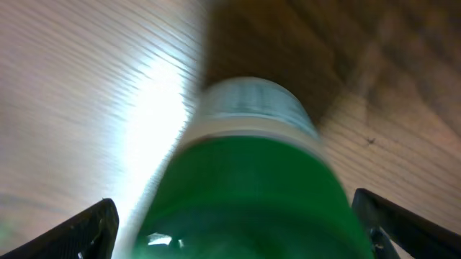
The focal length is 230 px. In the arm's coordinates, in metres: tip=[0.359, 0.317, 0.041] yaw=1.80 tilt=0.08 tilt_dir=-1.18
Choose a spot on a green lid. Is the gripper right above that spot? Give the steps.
Green lid: at (239, 178)
Going straight down, the gripper lands at: (235, 149)
Offset right in the image ≈ 0.005 m
Offset up in the image ≈ 0.030 m (measured in the arm's xy plane; from this camera angle, the point appears below the landing spot)
Image right, in the arm's axes = (cos(yaw), sin(yaw)) = (cos(1.80), sin(1.80)) = (-0.227, 0.974)
Image up, in the arm's axes = (-sin(yaw), cos(yaw)) = (-0.974, -0.227)
Move = offset right × image right + offset up × image up = 0.005 × (-0.227, 0.974) + 0.030 × (-0.974, -0.227) = (-0.030, -0.002) m
Target = tip + move = (0.359, 0.317) + (-0.030, -0.002) = (0.329, 0.315) m
Distance to move = √((-0.030)² + (-0.002)²) = 0.030 m
Lined up (within 0.02 m)? 0.030 ≥ 0.02, so no
